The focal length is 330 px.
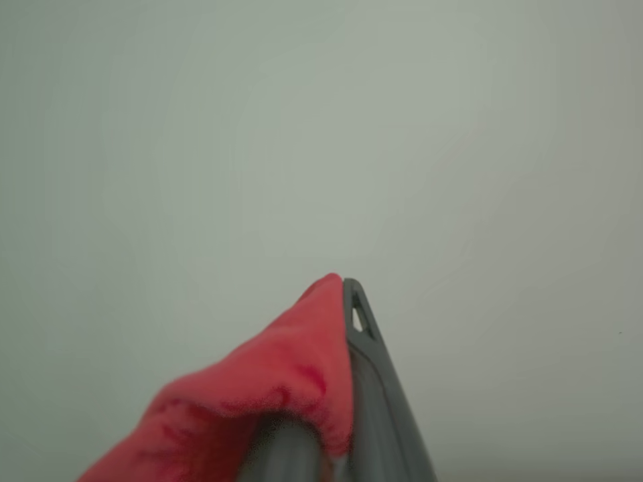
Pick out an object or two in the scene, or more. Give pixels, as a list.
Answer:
- red garment (291, 381)

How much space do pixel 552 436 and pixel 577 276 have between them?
313 millimetres

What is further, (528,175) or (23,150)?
(23,150)

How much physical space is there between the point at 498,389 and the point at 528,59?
0.586m

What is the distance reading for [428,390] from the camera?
578 millimetres

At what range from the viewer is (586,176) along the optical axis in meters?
0.536

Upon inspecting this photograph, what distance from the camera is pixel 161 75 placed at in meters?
0.607

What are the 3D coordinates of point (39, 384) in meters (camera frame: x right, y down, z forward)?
(-0.570, 0.290, 0.648)

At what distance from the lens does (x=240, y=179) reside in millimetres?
602

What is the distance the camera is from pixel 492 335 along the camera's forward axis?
563 millimetres

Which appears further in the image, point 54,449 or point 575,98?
point 54,449

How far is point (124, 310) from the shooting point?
628 millimetres

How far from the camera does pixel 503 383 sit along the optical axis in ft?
1.846

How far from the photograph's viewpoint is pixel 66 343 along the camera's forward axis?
0.640 metres

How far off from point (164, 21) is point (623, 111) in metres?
0.811

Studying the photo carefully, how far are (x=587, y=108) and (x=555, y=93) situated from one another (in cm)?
6.2

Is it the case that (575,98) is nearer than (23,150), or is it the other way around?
(575,98)

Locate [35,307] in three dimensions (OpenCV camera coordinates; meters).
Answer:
(-0.560, 0.131, 0.644)
